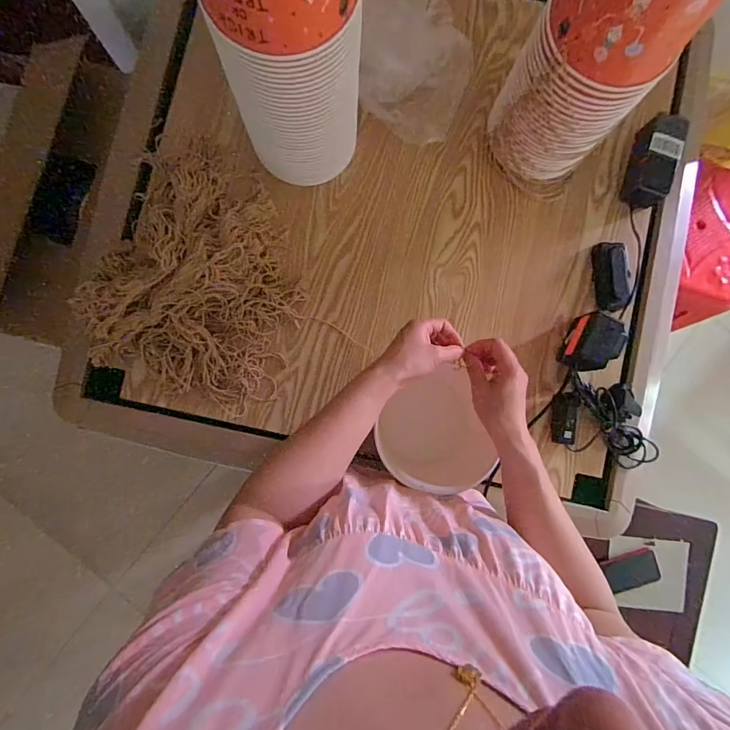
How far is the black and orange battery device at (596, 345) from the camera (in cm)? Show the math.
Edge pixels: (604, 312), (578, 372)
Actual size ≈ 9.7 cm
Size in the image = √((604 − 578)² + (372 − 312)²) = 65 px
Focal length ≈ 410 px
Distance = focal length × actual size / size in the image = 410 × 9.7 / 65 = 61.2 cm
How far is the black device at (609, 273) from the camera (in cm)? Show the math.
Edge pixels: (605, 242), (616, 311)
Actual size ≈ 11.4 cm
Size in the image = √((616 − 605)² + (311 − 242)²) = 70 px
Distance = focal length × actual size / size in the image = 410 × 11.4 / 70 = 66.8 cm
